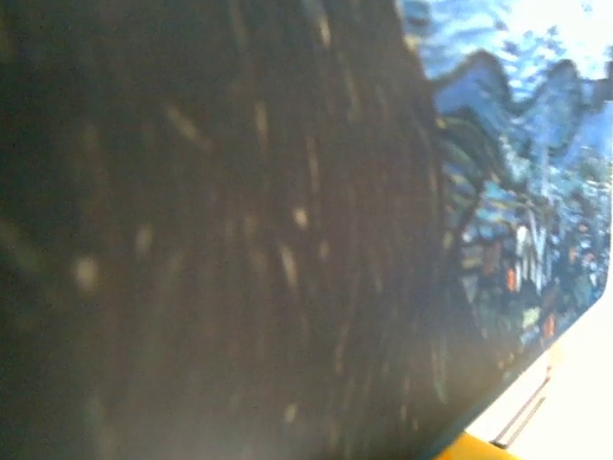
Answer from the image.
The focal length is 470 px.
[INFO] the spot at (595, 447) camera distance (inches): 23.5
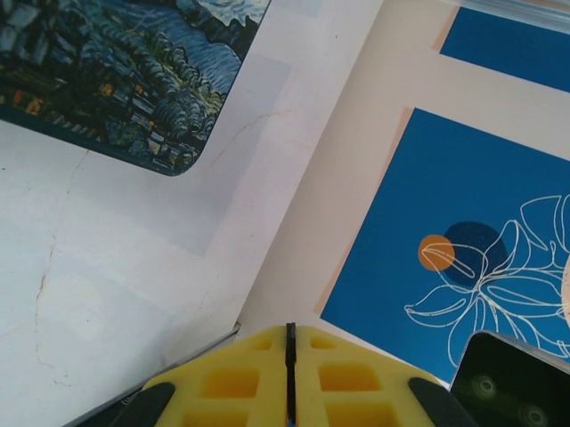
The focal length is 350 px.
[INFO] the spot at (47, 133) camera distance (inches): 2.9
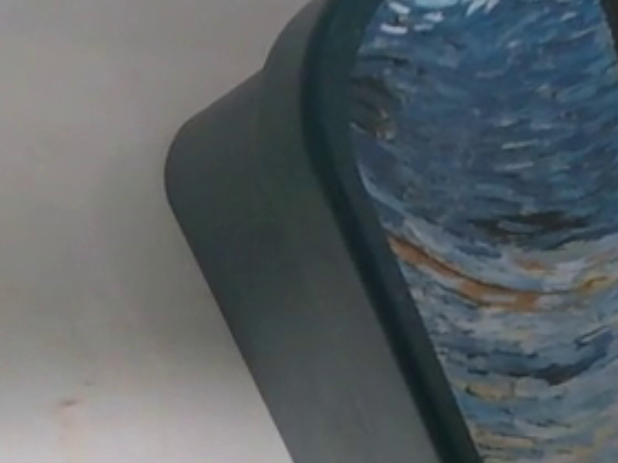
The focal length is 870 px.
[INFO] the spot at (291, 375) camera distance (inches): 4.3
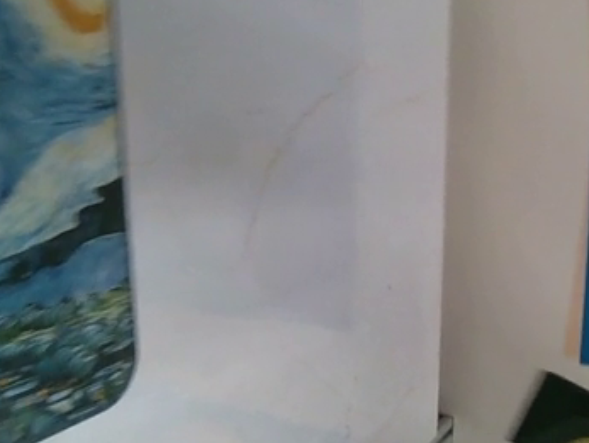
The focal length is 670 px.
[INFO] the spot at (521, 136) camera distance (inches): 24.8
